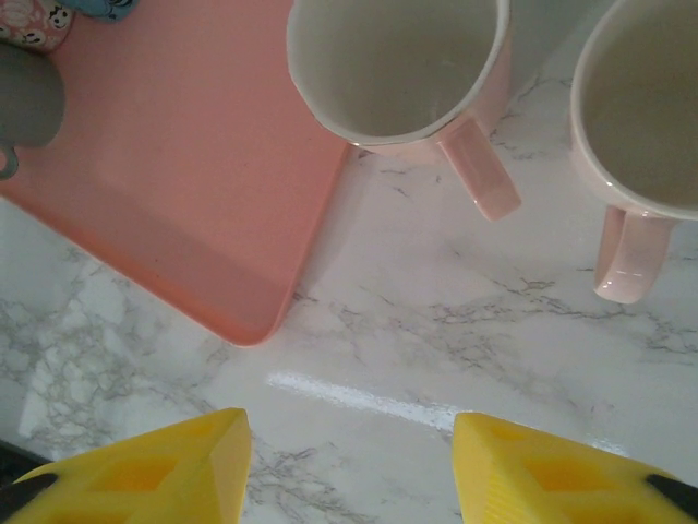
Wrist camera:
Prompt: What depth would a depth sensor at the camera report for the pink patterned mug at (33,24)? (in centimetres) Round it. Just the number.
Response: 34

Prompt: Estimate the actual length of the handle at (469,150). (in centimetres) Round it. Just the number.
Response: 4

Prompt: Give the depth of the handle at (469,150) relative to the camera. (in centimetres) Round it. Just the number.
Response: 16

Prompt: Straight-line distance, the pink patterned mug at (33,24) to the handle at (469,150)? (in centimetres) Round it. Just the number.
Response: 38

